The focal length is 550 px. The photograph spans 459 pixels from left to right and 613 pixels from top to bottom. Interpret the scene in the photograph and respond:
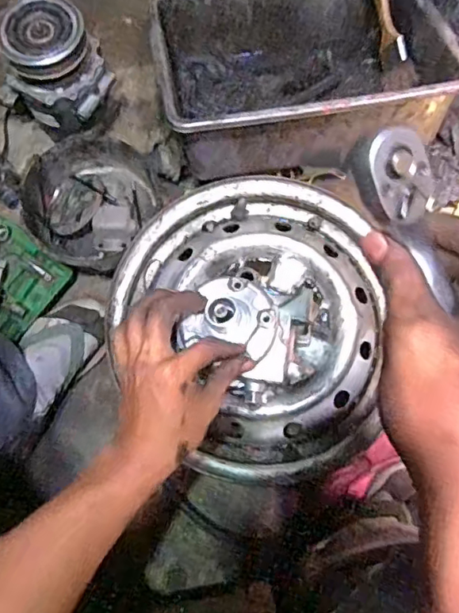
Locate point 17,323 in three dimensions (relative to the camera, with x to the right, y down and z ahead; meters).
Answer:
(-0.293, 0.023, 0.755)

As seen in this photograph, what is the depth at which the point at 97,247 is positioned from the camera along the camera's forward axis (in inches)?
30.91

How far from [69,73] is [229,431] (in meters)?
0.516

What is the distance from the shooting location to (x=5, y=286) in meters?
0.774

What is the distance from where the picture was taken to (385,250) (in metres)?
0.258

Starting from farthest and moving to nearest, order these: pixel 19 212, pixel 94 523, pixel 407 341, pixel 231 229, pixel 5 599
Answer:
pixel 19 212 → pixel 231 229 → pixel 94 523 → pixel 5 599 → pixel 407 341

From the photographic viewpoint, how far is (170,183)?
2.677 ft

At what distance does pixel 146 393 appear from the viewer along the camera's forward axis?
436 millimetres

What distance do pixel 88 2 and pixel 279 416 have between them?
2.577 feet

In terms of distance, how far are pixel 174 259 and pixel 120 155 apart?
0.224 meters

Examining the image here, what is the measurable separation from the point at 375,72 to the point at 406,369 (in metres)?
0.778

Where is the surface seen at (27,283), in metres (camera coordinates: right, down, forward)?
(-0.288, -0.033, 0.777)

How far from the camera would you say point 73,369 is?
0.719m

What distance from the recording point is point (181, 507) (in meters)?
0.743

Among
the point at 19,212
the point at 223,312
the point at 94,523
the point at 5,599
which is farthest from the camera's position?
the point at 19,212

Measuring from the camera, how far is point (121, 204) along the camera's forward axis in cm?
77.4

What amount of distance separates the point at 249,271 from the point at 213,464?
23.0cm

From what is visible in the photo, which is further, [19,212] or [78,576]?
[19,212]

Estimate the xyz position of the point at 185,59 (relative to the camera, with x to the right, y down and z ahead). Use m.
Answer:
(-0.071, -0.390, 0.852)

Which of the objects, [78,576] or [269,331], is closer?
[78,576]

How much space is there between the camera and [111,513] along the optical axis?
16.25 inches

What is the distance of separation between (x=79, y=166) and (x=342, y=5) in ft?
1.572

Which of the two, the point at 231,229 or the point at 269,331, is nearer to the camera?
the point at 269,331
